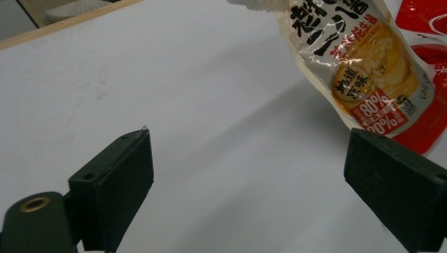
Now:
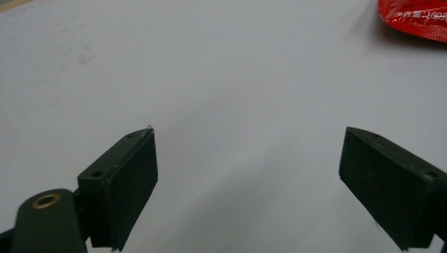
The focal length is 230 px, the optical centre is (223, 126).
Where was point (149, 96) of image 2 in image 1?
[163, 136]
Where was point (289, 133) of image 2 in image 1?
[306, 184]
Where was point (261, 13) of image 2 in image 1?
[275, 55]
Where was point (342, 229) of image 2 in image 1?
out of view
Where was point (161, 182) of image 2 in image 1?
[174, 233]
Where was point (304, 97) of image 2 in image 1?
[320, 146]
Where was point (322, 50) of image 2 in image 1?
hidden
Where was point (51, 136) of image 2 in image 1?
[62, 175]
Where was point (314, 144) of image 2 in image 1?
[333, 199]
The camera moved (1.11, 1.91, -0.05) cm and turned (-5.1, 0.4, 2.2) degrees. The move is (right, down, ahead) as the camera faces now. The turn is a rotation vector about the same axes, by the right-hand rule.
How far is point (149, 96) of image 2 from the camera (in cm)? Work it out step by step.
Same point in image 1: (163, 136)
Lens distortion: small
Corrected for the turn = (163, 136) rotated by (5.1, -0.4, -2.2) degrees = (161, 118)
Shift in y = 118 − 96 = 22 px
Pixels from centre = 118 − 126 = -8 px
Depth = (focal length × move down − pixels from centre × move ahead) / shift = (230 × 1.91 − (-8) × (-0.05)) / 22 = (439.3 − 0.4) / 22 = 438.9 / 22 = 19.9 cm
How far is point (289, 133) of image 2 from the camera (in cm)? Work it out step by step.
Same point in image 1: (306, 184)
Lens distortion: small
Corrected for the turn = (306, 184) rotated by (5.1, -0.4, -2.2) degrees = (304, 159)
Shift in y = 159 − 133 = 26 px
Pixels from centre = 159 − 126 = 33 px
Depth = (focal length × move down − pixels from centre × move ahead) / shift = (230 × 1.91 − 33 × (-0.05)) / 26 = (439.3 − (-1.65)) / 26 = 440.95 / 26 = 17.0 cm
